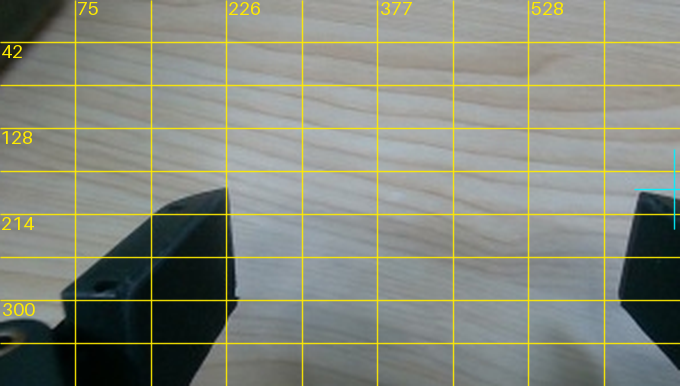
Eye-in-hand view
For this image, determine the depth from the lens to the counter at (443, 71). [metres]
Maybe 0.159 metres.
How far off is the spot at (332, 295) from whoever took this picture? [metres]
Roughly 0.119 metres.
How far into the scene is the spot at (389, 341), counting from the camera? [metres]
About 0.111 metres.
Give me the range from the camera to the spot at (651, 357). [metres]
Depth: 0.102 metres.
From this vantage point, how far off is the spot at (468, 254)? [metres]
I'd estimate 0.121 metres.
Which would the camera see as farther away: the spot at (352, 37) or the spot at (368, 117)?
The spot at (352, 37), by depth.
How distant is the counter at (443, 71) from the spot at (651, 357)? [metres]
Straight line: 0.100 metres.
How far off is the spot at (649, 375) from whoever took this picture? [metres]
That's 0.100 metres.
